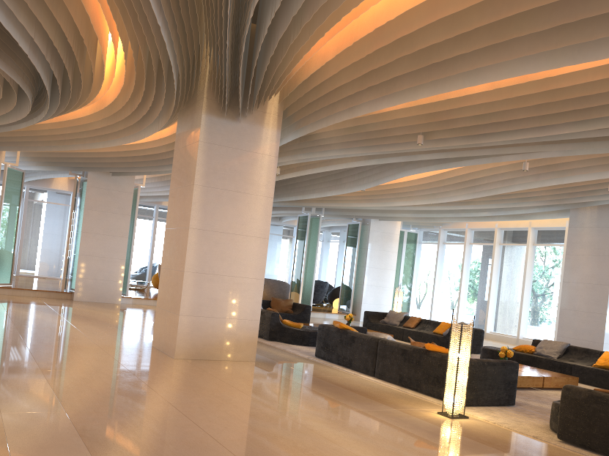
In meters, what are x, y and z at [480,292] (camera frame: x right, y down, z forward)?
(5.68, 2.08, 20.71)

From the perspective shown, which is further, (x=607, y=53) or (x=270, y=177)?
(x=270, y=177)

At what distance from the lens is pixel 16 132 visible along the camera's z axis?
14.9 m

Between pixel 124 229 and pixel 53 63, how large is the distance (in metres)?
10.4

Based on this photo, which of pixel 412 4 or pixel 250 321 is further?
pixel 250 321

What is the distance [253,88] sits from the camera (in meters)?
9.82

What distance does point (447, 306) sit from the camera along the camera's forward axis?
2203cm

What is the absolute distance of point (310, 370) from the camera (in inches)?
371

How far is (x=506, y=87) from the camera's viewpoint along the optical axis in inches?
318

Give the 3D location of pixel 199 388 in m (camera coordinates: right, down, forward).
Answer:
(-1.17, 1.80, 7.24)

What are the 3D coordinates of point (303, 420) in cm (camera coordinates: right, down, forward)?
(-2, 185, 615)

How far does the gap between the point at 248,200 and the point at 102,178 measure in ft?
31.7

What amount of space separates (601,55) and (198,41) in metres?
4.71

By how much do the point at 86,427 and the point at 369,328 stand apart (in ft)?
41.1

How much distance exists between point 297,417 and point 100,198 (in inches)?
525

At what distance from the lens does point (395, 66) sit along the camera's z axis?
7.24 metres

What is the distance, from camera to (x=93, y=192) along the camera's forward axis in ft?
59.1

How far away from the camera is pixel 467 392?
7.67 meters

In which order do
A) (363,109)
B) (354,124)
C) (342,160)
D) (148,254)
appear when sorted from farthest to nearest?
(148,254), (342,160), (354,124), (363,109)

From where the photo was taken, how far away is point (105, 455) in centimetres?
447

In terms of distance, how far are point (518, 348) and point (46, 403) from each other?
9.52m

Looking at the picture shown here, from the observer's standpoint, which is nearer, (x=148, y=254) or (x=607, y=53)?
(x=607, y=53)

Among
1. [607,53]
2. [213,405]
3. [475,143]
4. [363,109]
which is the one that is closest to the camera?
[607,53]
